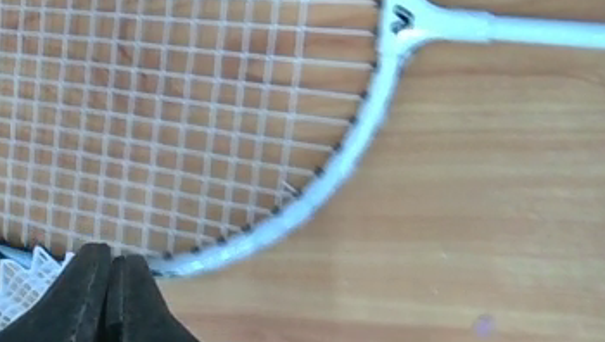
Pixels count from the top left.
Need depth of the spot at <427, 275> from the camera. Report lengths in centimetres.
Maybe 25.0 cm.
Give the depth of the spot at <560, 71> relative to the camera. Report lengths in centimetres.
I'd say 23.9 cm.
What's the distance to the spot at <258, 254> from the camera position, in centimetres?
The spot at <258, 254> sits about 25.5 cm away.
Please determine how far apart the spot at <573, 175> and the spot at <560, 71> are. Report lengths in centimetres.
About 3.1 cm.
